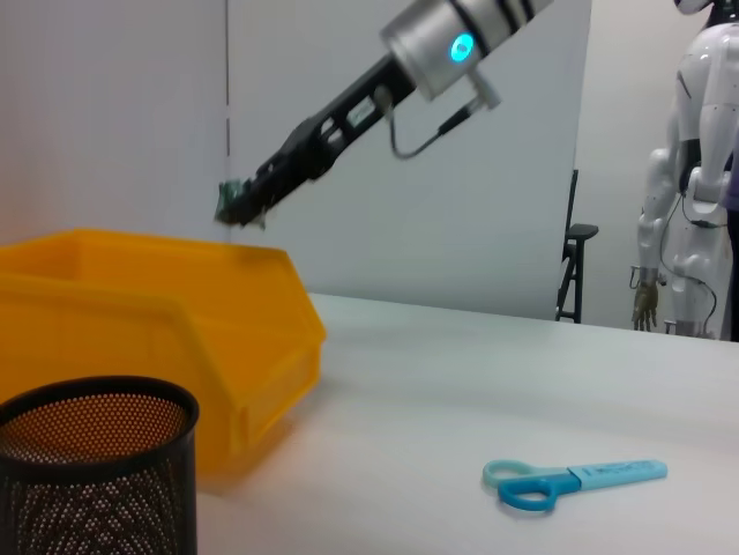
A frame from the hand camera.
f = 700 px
Query: What is the depth separation between point (214, 206) and point (692, 34), the farther of the two? [cm] Answer in JSON.
Result: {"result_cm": 136.7}
Query: What is the depth separation between point (479, 422) and point (588, 198), the farther of the two? [cm] Answer in JSON.
Result: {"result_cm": 187.8}
Query: What is the depth separation between point (401, 236) and point (715, 124), the farther of the two? [cm] Answer in JSON.
Result: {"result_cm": 81.4}
Query: How much is the distance from point (479, 422) to point (401, 236)? [cm] Answer in JSON.
Result: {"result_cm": 34.7}
